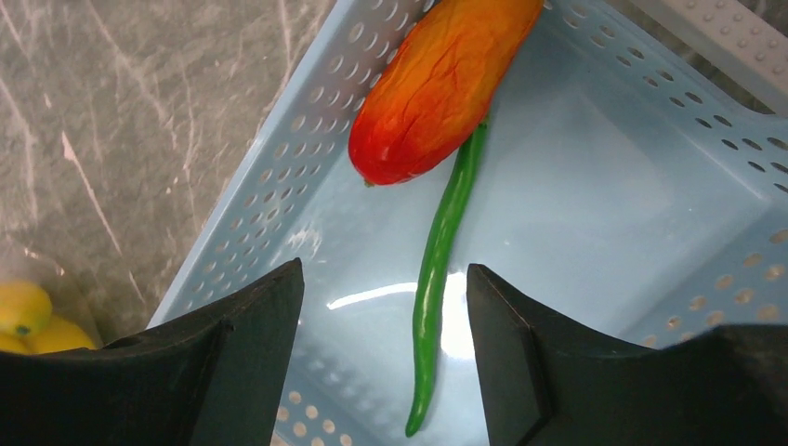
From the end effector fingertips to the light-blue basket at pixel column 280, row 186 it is 8.6 cm.
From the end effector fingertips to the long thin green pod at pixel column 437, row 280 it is 9.0 cm.
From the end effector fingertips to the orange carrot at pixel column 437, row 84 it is 8.3 cm.
